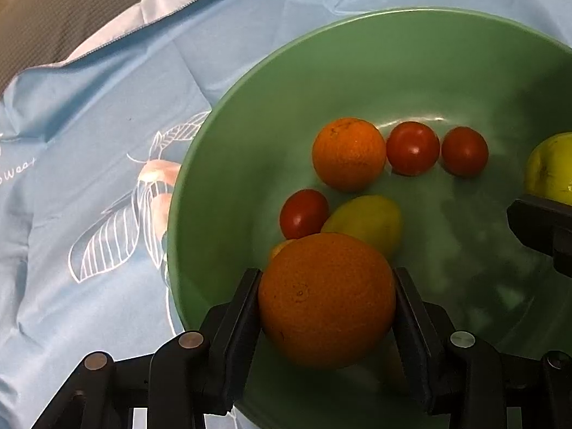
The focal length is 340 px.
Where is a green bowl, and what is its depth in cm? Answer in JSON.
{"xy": [444, 68], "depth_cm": 17.9}
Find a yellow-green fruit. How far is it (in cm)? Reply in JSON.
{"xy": [371, 219], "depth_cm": 15.5}
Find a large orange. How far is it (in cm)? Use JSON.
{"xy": [326, 294], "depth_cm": 9.1}
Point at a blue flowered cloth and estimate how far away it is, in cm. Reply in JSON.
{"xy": [42, 201], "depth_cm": 26.7}
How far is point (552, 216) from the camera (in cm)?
8.0
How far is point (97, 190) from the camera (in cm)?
24.7
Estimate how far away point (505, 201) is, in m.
0.172
